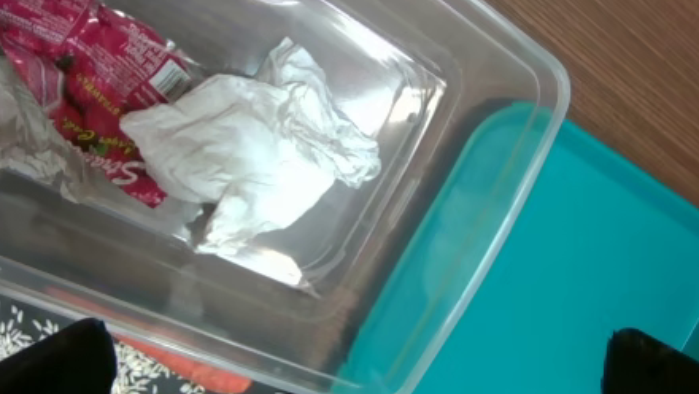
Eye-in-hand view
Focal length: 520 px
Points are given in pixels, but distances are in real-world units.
Question: distance between the spot at pixel <502, 235> and the spot at pixel <501, 92>? Roughly is fine.
Answer: About 0.13 m apart.

Question: How far away does the spot at pixel <596, 232> sit from the point where this was shot? Roughly is fine.
Answer: The spot at pixel <596, 232> sits about 0.39 m away.

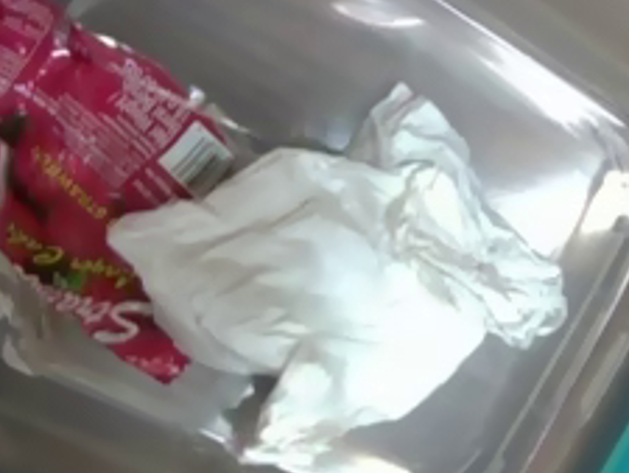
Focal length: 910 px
Question: distance between the spot at pixel <211, 306> and the spot at pixel <356, 18>? Roughly is fine.
Answer: About 0.10 m apart.

Question: How far away does the spot at pixel <163, 60> sit from the point where this was shot? Roughly is fine.
Answer: The spot at pixel <163, 60> sits about 0.29 m away.

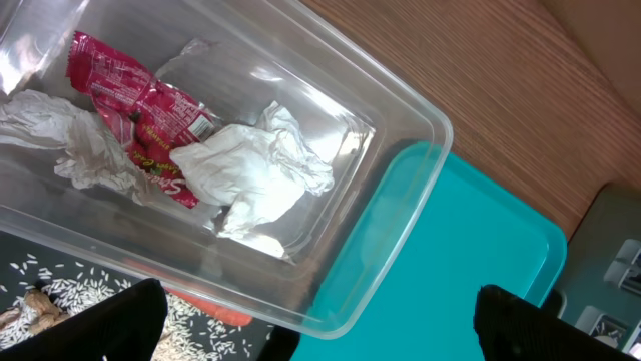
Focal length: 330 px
Question: distance between the spot at pixel <385, 59> and the spot at pixel <254, 314>? Roughly is fine.
Answer: About 0.26 m apart.

Question: How far away does the spot at pixel <301, 246> sit from the point where this was shot? Roughly is fine.
Answer: The spot at pixel <301, 246> sits about 0.33 m away.

